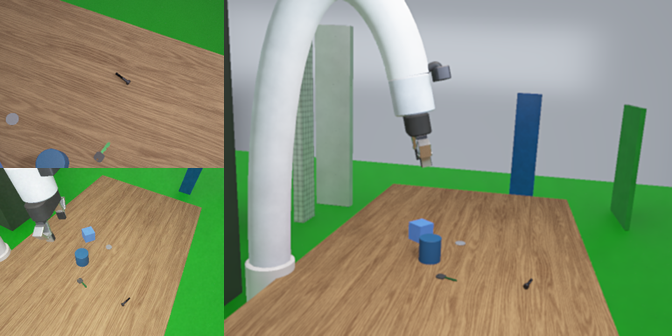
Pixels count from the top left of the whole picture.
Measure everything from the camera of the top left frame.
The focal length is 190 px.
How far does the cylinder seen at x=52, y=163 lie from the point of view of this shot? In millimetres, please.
291 mm
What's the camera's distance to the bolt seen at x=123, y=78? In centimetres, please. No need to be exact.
41 cm
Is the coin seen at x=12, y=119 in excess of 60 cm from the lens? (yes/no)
No
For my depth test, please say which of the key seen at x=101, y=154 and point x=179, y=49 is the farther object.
Point x=179, y=49
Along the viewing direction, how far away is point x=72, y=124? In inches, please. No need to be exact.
15 in
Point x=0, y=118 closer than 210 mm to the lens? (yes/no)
No
